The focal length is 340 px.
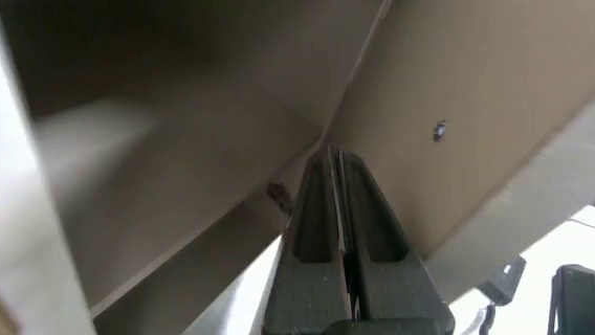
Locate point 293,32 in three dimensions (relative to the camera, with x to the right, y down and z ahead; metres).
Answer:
(-0.005, -0.193, 0.494)

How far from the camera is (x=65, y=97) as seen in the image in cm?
43.5

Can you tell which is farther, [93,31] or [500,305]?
[500,305]

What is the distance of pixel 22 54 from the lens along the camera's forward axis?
468 mm

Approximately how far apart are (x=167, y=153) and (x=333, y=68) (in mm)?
254

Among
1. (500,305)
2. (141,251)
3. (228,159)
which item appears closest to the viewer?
(141,251)

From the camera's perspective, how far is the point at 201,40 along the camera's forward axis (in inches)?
23.35

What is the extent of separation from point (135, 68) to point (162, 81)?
46 millimetres

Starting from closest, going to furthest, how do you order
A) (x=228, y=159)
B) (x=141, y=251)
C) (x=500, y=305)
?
(x=141, y=251), (x=228, y=159), (x=500, y=305)

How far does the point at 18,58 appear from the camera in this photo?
46.1cm

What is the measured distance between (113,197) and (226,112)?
0.212 meters

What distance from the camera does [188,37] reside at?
60.2 centimetres

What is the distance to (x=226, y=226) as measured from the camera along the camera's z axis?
0.689 m

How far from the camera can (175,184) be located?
0.393 m

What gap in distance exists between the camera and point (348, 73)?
1.576ft

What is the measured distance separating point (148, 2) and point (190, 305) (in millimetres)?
529

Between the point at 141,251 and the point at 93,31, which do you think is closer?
the point at 141,251

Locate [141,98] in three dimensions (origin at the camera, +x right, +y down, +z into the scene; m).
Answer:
(-0.214, -0.094, 0.477)

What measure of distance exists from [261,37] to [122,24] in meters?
0.260

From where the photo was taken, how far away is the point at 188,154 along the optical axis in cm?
43.2

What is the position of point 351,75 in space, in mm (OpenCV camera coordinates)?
(76, -129, 480)

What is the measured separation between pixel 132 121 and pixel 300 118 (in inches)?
9.60

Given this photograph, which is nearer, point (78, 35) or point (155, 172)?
point (155, 172)
